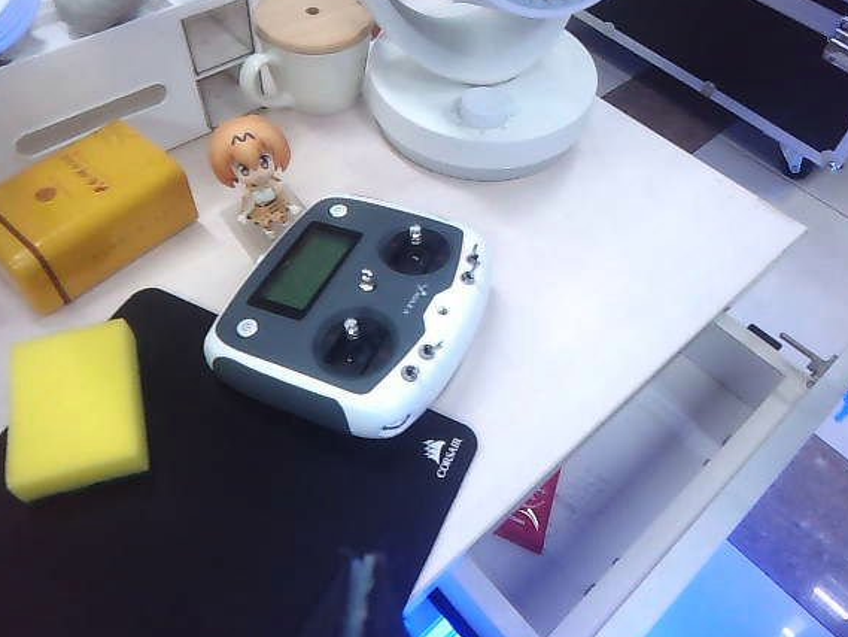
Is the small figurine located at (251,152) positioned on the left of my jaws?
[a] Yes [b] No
a
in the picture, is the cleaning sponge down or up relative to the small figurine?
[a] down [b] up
a
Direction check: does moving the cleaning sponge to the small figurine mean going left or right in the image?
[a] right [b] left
a
